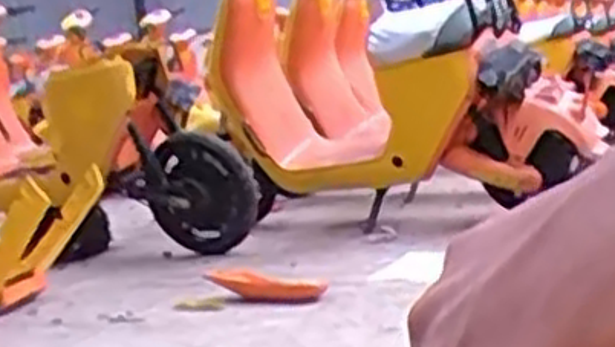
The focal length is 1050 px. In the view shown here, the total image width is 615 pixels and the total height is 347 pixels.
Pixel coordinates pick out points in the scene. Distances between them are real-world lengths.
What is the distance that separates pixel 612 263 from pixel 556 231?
0.02 m

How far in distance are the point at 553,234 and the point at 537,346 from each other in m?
0.02

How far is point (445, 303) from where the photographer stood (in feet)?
0.72

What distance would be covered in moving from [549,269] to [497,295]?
0.057 feet

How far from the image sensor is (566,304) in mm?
176

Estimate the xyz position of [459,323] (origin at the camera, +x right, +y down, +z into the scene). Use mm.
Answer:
(31, 30, 209)

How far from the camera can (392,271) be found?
2725 mm

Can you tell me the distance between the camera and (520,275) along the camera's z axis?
0.625ft

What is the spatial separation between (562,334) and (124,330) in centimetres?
235.1

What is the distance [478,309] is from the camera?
203 millimetres

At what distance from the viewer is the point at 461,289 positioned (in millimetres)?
215

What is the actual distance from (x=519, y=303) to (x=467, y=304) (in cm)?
1.9

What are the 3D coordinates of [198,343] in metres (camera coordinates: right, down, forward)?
(-0.237, 0.368, 2.266)

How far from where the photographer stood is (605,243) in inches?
6.77

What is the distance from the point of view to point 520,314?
189mm

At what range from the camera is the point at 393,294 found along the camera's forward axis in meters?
2.49

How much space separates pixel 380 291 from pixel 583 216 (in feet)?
7.83

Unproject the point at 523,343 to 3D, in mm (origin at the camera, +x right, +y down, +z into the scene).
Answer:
(39, 31, 188)
